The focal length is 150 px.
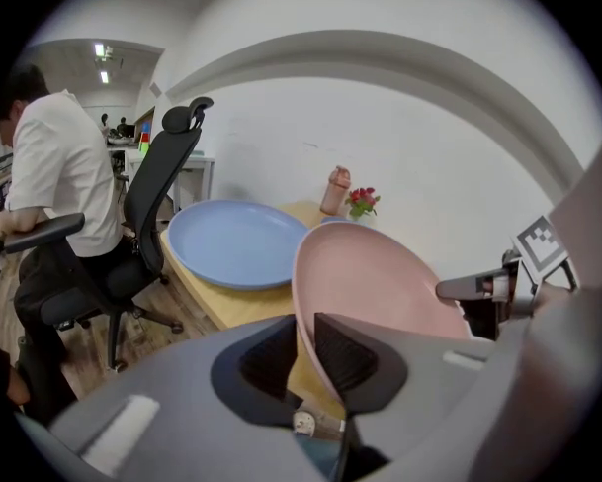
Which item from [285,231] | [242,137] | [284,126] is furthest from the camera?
[242,137]

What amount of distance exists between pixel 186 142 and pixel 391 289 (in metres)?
0.69

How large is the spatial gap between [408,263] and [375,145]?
51.5 cm

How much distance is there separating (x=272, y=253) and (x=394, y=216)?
52.5 centimetres

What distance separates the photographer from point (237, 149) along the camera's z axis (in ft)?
2.73

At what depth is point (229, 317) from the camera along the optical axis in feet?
0.49

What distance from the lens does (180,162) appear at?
36.8cm

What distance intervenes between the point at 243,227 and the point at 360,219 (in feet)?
1.31

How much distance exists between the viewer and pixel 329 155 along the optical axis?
0.59 m

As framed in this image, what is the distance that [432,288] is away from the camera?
182 millimetres

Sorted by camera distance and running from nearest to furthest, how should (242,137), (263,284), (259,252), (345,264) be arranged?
1. (263,284)
2. (345,264)
3. (259,252)
4. (242,137)

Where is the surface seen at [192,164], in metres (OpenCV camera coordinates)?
(-0.783, -0.554, 0.857)

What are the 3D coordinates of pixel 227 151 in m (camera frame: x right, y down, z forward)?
(-0.508, -0.624, 0.880)

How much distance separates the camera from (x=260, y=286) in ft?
0.54

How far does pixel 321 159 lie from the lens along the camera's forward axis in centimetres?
61.3

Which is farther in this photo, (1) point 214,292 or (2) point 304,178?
(2) point 304,178

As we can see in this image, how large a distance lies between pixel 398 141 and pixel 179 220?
0.71 m

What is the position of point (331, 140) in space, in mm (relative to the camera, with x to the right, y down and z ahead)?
(134, -439, 566)

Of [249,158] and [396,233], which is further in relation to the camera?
[249,158]

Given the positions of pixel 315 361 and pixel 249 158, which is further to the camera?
pixel 249 158

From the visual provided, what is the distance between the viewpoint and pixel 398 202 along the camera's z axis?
513 mm

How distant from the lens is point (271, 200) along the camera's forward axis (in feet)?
2.65

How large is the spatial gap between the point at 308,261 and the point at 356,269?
0.250ft
